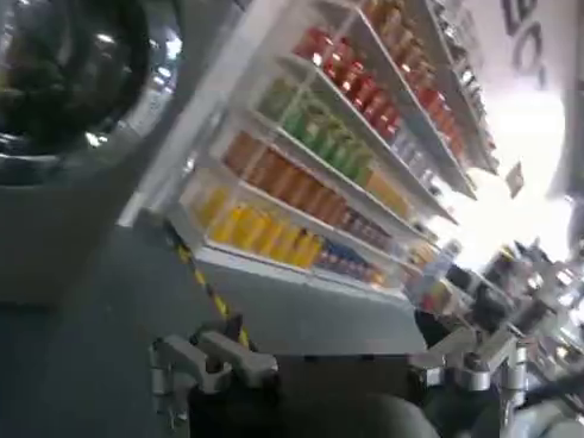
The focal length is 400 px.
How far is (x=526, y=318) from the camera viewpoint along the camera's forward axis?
3.21 m

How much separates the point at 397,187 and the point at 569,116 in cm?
309.1

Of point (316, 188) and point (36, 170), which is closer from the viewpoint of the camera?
point (36, 170)

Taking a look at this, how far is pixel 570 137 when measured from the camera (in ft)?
15.68

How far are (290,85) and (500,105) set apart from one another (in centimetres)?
247.5

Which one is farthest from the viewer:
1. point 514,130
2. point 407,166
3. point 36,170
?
point 514,130

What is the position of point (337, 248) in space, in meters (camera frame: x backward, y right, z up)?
(-2.723, 0.317, -0.202)

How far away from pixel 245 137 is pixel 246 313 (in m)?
0.80

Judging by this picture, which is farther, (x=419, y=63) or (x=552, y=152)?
(x=552, y=152)

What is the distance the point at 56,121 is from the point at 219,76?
100.6 cm

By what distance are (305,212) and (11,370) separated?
5.192 ft

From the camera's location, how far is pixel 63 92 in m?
0.82

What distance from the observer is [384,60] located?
6.150ft

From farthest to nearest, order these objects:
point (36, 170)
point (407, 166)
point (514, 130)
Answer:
point (514, 130), point (407, 166), point (36, 170)

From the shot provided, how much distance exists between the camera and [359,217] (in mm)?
2703

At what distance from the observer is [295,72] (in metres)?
1.74

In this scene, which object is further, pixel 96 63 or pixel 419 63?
pixel 419 63

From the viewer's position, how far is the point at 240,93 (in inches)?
70.86

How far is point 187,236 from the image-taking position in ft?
6.15

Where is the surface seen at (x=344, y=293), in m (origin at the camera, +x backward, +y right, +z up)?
(-3.029, 0.409, -0.576)

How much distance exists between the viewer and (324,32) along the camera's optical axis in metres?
1.71

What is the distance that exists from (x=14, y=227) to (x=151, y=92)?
422 mm

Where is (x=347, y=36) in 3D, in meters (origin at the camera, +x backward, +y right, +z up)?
(-1.778, 0.255, 0.824)
